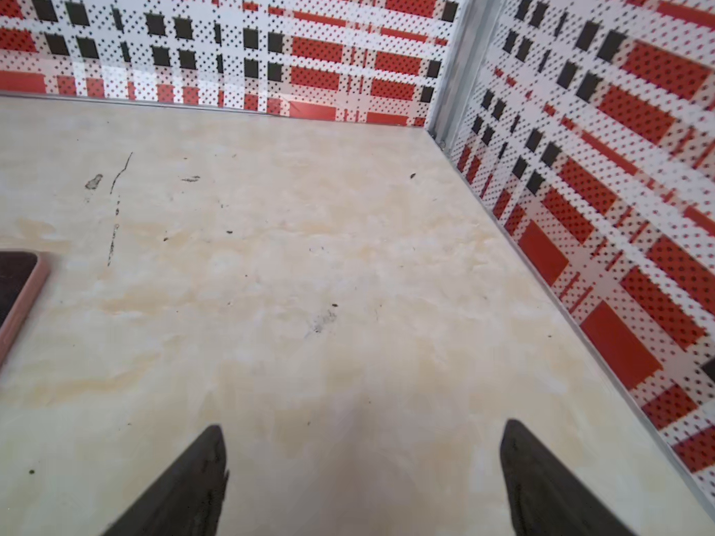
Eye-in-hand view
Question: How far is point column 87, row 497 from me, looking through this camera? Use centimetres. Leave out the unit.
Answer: 16.2

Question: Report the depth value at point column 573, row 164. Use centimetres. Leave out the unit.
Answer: 34.2

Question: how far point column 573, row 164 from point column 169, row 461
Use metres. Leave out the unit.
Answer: 0.398

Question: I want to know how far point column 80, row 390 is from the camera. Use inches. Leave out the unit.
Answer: 7.6

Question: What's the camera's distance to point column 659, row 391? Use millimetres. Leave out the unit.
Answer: 286

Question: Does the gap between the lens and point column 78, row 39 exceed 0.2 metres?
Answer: Yes

